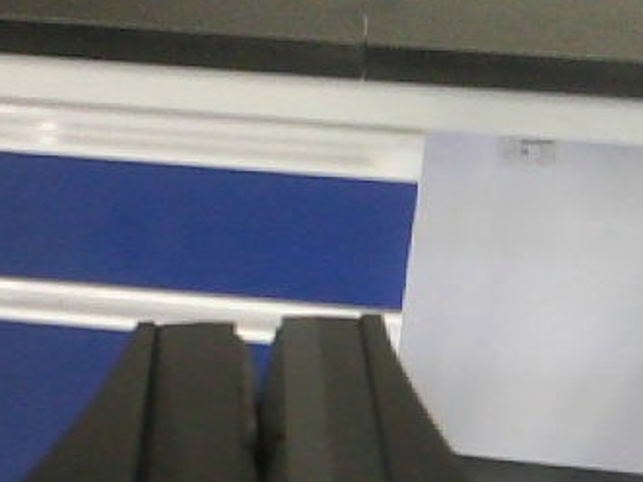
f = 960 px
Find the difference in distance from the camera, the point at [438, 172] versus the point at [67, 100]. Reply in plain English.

Roughly 43.7 cm farther from the camera.

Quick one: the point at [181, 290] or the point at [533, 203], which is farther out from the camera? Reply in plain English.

Probably the point at [533, 203].

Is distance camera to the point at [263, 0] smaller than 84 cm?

yes

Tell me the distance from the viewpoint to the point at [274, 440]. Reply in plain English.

About 9.9 cm from the camera.

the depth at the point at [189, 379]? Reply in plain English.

The point at [189, 379] sits about 10.3 cm away.

